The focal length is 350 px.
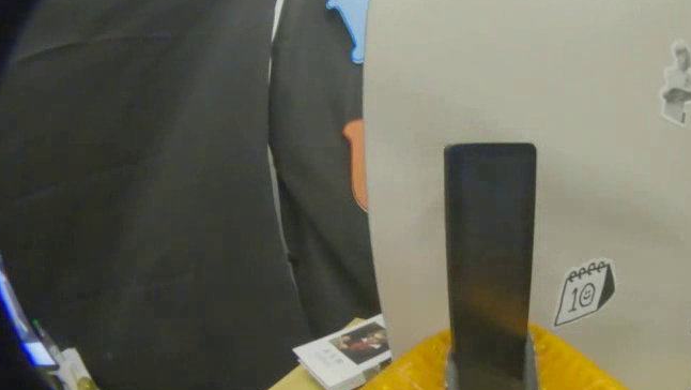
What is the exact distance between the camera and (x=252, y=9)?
3.083ft

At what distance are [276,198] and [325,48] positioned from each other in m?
0.547

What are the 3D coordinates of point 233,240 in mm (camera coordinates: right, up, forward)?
(-353, -149, 1001)

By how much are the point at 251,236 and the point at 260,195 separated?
0.465 feet

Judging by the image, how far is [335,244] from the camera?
1.045 meters

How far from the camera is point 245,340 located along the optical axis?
1.005 meters

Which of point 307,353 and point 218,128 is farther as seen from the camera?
point 218,128

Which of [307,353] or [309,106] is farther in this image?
[309,106]

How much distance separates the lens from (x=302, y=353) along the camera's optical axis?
2.114 ft

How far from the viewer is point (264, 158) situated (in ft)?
3.494

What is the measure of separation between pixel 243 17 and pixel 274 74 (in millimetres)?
255

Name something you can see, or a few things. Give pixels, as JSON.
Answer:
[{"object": "pale grey cabinet door", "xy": [565, 125]}, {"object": "black handle", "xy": [490, 254]}, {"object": "booklet", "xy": [346, 353]}]

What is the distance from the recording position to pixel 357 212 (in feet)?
3.243

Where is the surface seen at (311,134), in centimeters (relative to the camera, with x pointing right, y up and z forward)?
(-10.8, 19.8, 101.1)

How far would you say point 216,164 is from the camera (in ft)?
3.126

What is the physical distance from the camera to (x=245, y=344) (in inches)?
39.49

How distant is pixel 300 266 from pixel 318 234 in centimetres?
16.4
